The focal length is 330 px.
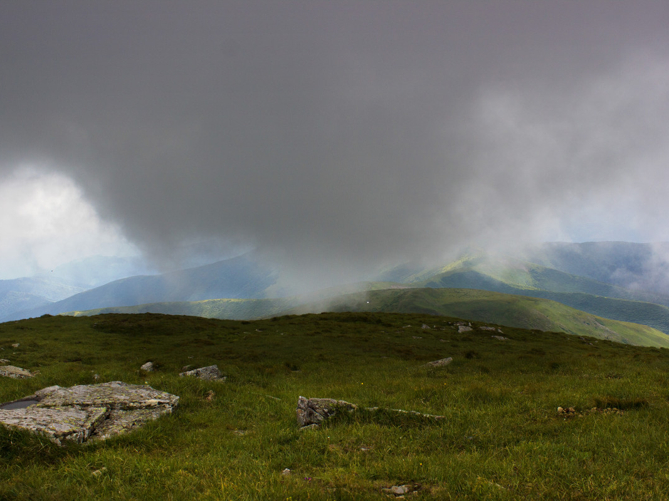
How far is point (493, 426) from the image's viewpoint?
30.9 ft

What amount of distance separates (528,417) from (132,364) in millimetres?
29062

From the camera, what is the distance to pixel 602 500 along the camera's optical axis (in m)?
5.76

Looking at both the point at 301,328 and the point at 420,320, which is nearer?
the point at 301,328

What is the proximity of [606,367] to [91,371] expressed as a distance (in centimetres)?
2989

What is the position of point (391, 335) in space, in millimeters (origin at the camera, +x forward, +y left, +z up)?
(49189, -8721, -13161)

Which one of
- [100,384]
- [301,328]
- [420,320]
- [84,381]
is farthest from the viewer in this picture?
[420,320]

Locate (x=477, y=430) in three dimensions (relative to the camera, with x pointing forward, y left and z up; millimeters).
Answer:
(9246, -4123, -5222)

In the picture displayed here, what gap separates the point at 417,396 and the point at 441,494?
7.06 metres

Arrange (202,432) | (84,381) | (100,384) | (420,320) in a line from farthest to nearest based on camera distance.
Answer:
(420,320) > (84,381) > (100,384) > (202,432)

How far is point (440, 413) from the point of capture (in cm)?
1096

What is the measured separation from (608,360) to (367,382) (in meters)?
18.4

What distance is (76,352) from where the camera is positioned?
113ft

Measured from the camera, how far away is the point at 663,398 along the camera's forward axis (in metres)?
11.2

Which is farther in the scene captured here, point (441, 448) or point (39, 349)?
point (39, 349)

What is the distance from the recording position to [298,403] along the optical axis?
11.4 m

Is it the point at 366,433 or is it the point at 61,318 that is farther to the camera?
the point at 61,318

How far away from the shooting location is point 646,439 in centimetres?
794

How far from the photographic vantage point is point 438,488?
254 inches

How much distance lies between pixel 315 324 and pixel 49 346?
34.7 metres

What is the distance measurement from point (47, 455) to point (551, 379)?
20.0 meters

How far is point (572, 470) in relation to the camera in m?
6.74

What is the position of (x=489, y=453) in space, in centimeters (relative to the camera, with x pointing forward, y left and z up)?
(798, -388, -508)
